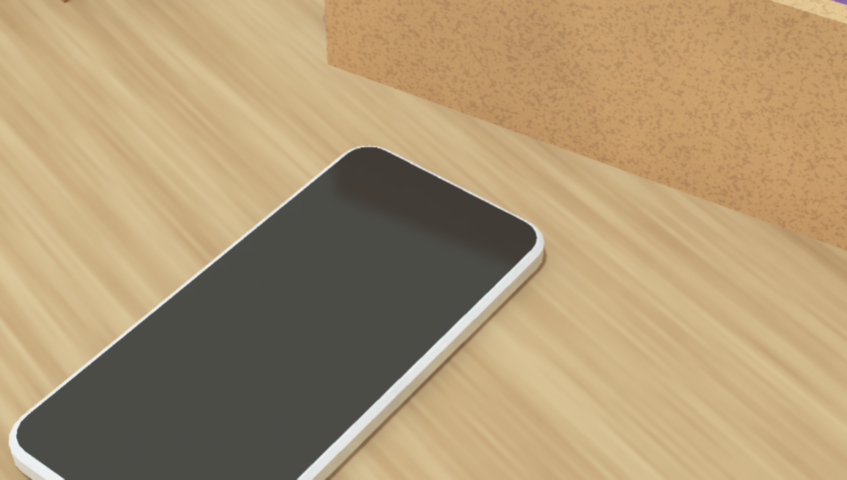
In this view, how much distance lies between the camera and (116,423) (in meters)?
0.391

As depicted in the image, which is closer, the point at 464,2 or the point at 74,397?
the point at 74,397

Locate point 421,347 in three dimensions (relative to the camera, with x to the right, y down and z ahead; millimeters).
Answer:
(-1, 28, 410)

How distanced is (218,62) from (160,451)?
0.168m

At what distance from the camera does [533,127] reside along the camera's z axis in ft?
1.578

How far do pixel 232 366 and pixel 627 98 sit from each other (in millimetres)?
142

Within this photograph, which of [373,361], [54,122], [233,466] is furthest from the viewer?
[54,122]

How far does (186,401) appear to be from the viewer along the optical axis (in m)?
0.397

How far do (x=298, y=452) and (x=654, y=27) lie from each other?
0.509 ft

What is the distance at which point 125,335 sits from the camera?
0.413m

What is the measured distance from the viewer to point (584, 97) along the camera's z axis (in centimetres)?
46.3

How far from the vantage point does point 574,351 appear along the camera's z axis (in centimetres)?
42.0

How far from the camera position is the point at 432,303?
0.421 m

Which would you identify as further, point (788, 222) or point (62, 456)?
point (788, 222)

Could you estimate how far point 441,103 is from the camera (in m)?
0.495

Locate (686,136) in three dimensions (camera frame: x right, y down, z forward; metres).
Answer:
(0.077, -0.030, 0.452)

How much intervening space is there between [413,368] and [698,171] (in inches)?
4.45
